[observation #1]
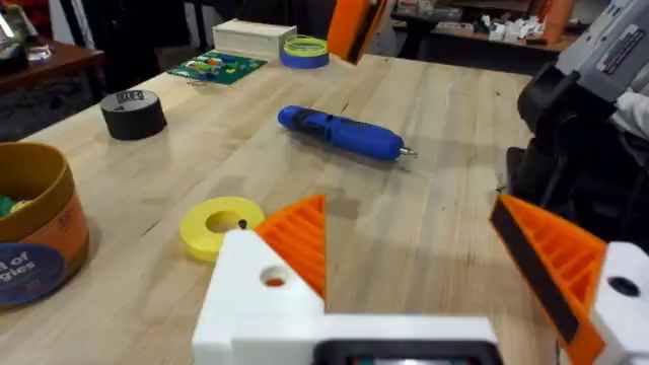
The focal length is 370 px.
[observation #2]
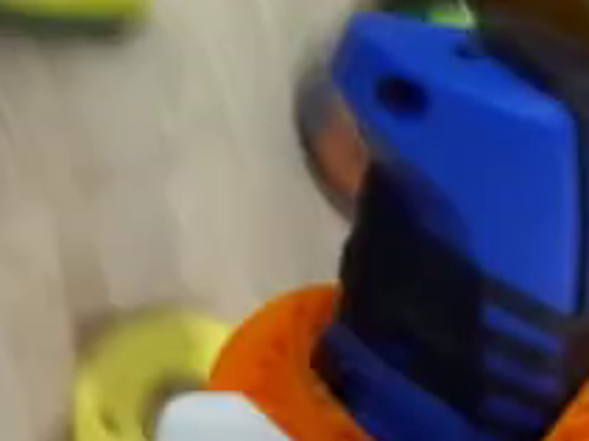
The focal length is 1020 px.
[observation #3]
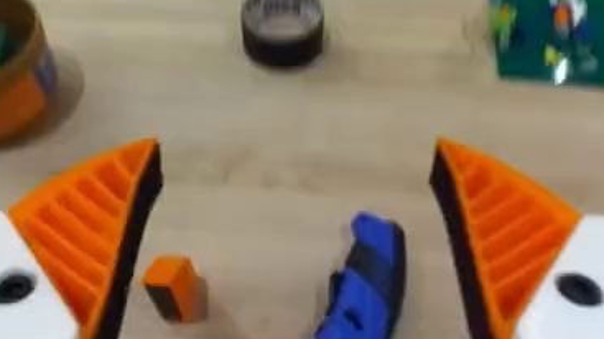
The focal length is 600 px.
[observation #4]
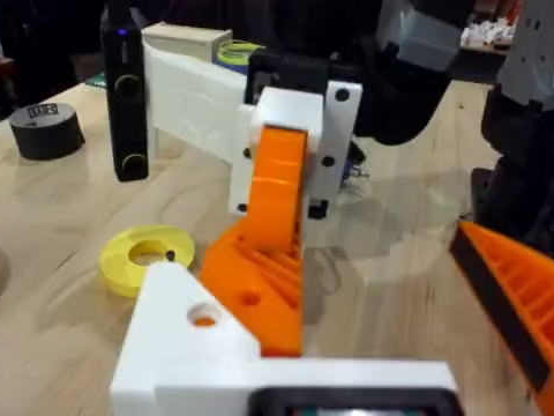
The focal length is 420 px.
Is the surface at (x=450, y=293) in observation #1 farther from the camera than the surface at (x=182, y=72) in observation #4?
Yes
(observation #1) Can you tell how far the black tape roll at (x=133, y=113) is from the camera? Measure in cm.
55.6
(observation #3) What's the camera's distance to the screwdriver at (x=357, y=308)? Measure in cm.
44.6
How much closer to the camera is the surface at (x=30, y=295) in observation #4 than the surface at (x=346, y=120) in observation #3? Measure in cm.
21.3
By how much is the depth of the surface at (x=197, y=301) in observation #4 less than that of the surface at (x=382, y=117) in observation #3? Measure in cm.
45.0
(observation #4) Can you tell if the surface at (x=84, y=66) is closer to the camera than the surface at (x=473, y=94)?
No
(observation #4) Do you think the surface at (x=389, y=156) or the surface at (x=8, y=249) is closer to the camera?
surface at (x=8, y=249)
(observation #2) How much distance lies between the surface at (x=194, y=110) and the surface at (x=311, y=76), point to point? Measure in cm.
6.3
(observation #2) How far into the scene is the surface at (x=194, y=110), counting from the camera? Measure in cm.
49.0
